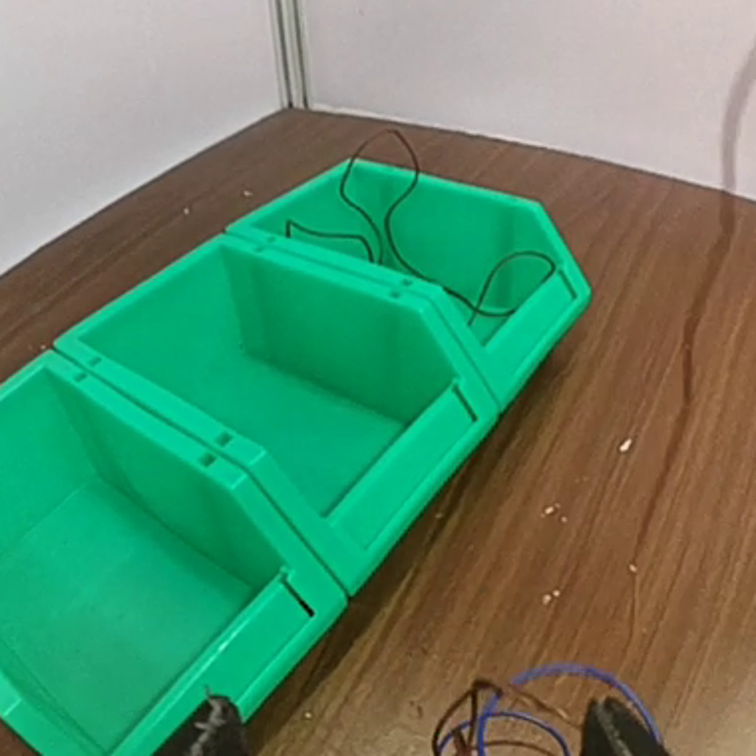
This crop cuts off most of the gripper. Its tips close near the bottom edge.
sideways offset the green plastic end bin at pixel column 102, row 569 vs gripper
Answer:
Left 14.7 centimeters.
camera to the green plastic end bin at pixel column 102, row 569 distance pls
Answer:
28.9 centimeters.
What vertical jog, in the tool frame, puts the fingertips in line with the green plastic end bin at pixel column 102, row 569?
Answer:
Down 11.2 centimeters.
